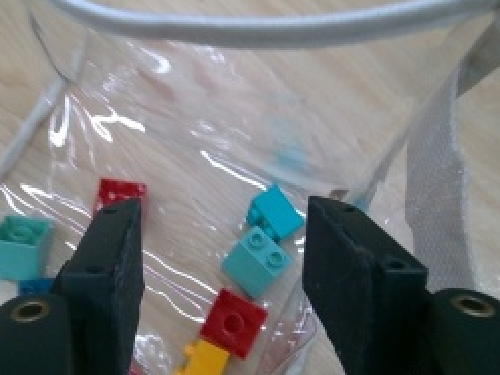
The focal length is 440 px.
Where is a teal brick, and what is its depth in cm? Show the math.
Location: (257, 263)
Edges: (236, 282), (274, 244)
Span in pixels = sqrt((274 - 236)^2 + (282 - 244)^2) = 54 px
True span: about 3.4 cm
Depth = focal length * true span / span in pixels = 440 * 3.4 / 54 = 27.7 cm
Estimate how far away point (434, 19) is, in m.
0.105
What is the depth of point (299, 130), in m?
0.326
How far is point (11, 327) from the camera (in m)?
0.064
